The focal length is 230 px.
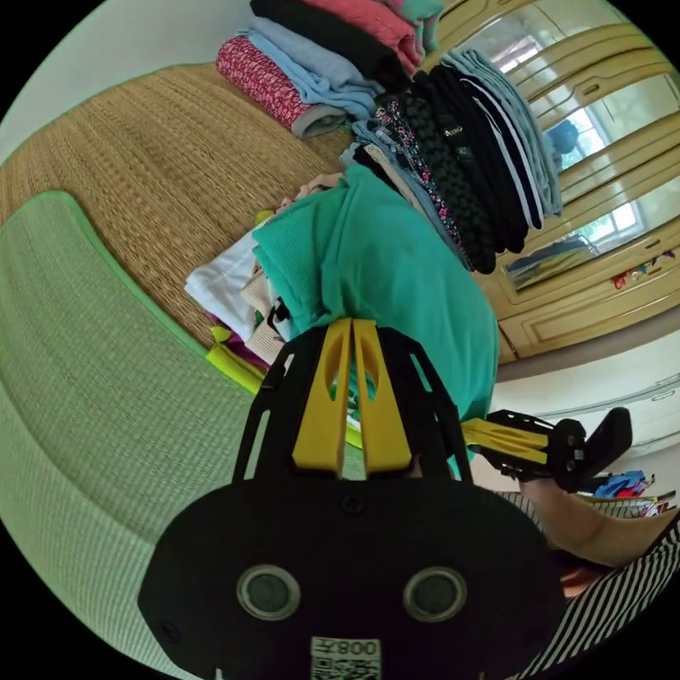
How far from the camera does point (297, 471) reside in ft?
0.210

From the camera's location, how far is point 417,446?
0.066 meters

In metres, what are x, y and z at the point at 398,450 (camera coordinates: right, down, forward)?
(0.018, 0.034, 0.066)

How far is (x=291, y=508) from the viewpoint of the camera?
0.156 feet

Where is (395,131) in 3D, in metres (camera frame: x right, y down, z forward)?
(0.098, -0.381, 0.313)

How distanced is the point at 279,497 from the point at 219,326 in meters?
0.220

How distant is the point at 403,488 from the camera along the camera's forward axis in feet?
0.166

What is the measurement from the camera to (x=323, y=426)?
0.074m

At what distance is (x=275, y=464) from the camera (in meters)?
0.063

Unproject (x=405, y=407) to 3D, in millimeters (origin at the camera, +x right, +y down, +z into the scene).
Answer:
(23, 24, 78)

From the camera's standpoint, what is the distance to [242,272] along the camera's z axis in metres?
0.230

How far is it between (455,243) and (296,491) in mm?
510

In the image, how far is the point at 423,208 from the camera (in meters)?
0.401

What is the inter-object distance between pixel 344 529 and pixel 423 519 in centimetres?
1.8

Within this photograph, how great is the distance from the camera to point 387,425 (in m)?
0.073

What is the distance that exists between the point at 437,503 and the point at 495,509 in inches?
0.65
